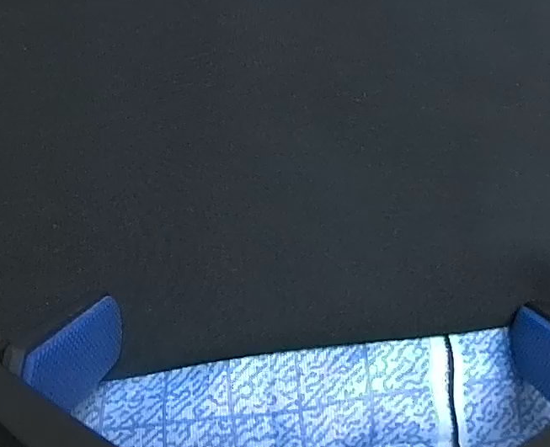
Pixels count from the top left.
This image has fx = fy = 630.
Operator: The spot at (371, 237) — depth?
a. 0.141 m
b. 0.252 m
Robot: a
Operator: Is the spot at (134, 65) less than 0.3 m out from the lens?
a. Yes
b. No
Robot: a
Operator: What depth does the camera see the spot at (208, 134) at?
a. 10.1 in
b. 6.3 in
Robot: b
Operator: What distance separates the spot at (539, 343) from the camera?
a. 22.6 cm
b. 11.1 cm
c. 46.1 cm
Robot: b
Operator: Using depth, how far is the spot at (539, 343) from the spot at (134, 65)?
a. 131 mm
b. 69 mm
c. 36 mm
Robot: a
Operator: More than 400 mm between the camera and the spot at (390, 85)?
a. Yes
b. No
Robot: b
